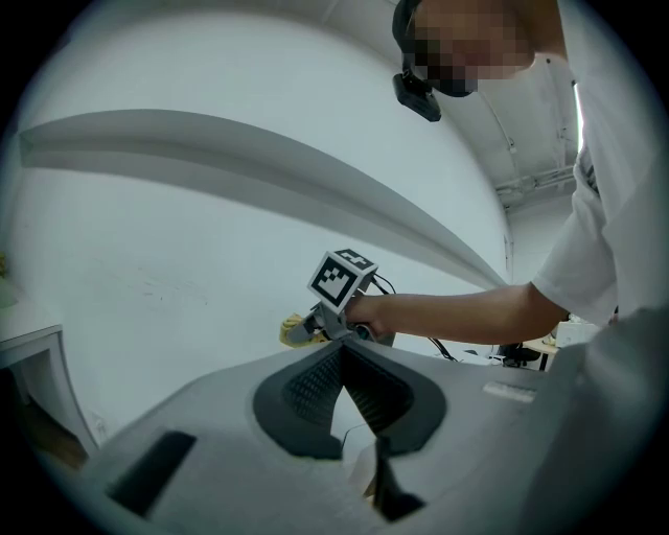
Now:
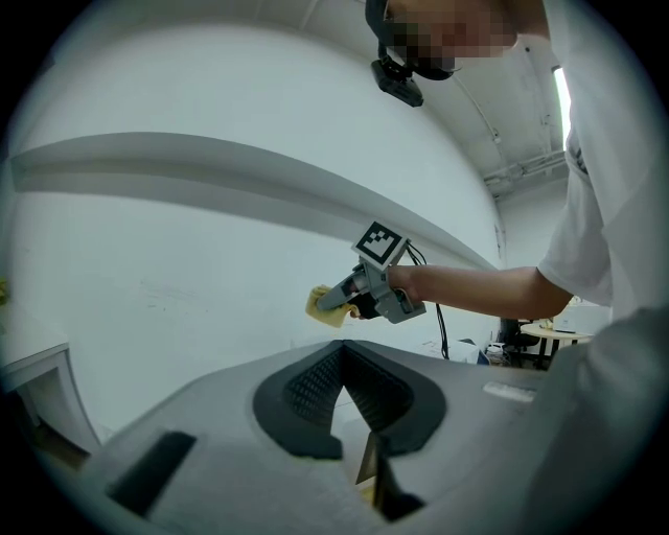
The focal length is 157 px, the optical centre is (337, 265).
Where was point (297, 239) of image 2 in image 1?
[306, 234]
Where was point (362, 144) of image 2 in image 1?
[381, 140]
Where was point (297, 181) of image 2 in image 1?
[311, 172]
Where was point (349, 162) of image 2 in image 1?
[368, 157]
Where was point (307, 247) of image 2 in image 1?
[317, 243]
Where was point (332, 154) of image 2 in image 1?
[351, 146]
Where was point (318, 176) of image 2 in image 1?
[334, 168]
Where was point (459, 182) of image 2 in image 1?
[473, 189]
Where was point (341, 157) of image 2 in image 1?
[359, 151]
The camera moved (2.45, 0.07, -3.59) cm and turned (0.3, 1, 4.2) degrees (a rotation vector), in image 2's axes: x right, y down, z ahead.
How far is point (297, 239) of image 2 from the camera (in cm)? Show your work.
In image 1: (306, 234)
Lens distortion: small
Without the rotation = (306, 234) rotated by (-0.3, -1, -4.2) degrees = (301, 237)
Shift in x = 301 − 297 = 4 px, too small to triangulate
Depth ≈ 56.2 cm
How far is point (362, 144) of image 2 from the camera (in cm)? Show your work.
In image 1: (381, 140)
Lens distortion: too large to triangulate
Depth ≈ 55.1 cm
